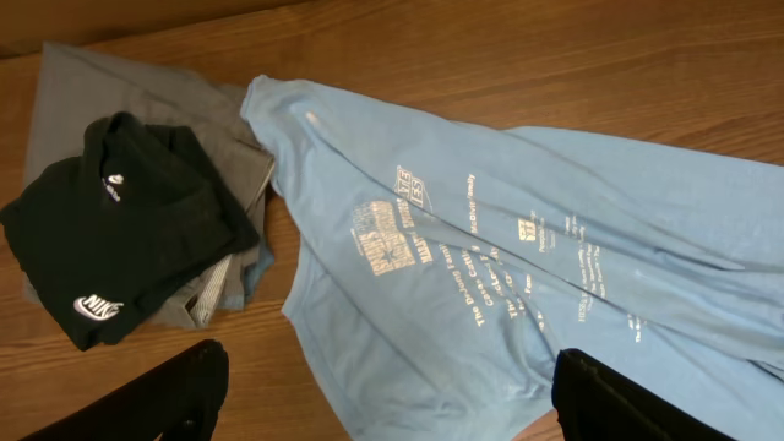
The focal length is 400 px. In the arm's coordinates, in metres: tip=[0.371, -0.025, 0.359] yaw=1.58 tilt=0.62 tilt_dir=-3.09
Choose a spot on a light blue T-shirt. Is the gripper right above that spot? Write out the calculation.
Light blue T-shirt: pixel (518, 244)
Where the gripper would land: (402, 303)
Offset right in the image ≈ 0.134 m
Offset up in the image ≈ 0.068 m
Image right, in the arm's axes = (cos(yaw), sin(yaw)) = (cos(1.58), sin(1.58)) = (-0.009, 1.000)
Image up, in the arm's axes = (-sin(yaw), cos(yaw)) = (-1.000, -0.009)
Move = offset right * image right + offset up * image up = 0.134 * (-0.009, 1.000) + 0.068 * (-1.000, -0.009) = (-0.069, 0.133) m
Goal = tip + move = (0.371, -0.025) + (-0.069, 0.133) = (0.302, 0.108) m
Length of the move = sqrt((-0.069)^2 + 0.133^2) = 0.150 m
Lined up (within 0.02 m)? 0.150 >= 0.02, so no
